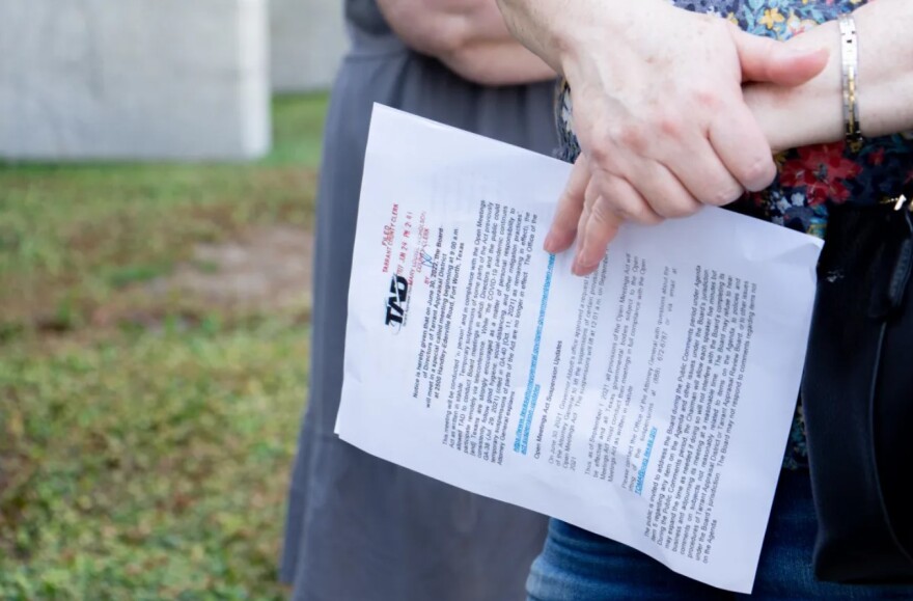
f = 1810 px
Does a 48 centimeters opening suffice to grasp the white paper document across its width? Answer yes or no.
yes

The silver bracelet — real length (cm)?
I'd say 7.4 centimeters.

